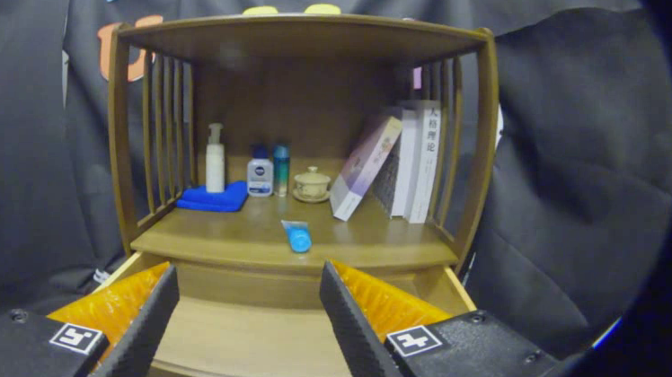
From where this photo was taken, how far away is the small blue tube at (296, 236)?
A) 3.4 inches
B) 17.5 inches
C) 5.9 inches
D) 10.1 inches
B
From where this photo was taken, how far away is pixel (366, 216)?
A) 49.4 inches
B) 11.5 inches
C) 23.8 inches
C
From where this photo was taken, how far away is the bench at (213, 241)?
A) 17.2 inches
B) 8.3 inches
A
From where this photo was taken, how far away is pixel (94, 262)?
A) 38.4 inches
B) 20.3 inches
A
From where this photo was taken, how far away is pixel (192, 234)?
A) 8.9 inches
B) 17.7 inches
B
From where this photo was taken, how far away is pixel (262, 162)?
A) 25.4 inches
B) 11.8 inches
A
